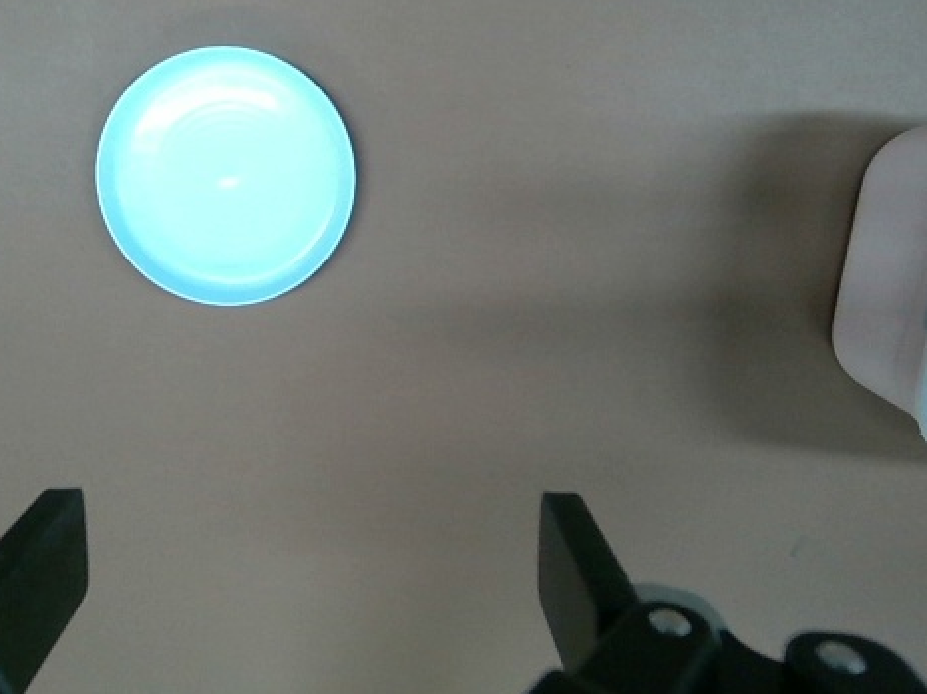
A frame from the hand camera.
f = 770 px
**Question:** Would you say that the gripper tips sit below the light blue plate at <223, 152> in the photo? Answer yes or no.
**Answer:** yes

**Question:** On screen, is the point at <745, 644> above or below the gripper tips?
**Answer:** below

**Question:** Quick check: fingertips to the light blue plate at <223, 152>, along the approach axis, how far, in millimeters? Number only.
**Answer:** 409

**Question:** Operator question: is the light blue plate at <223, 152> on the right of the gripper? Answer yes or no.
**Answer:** no

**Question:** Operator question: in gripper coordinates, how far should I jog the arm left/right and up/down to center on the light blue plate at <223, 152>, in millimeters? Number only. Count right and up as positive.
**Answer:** (-90, 95)

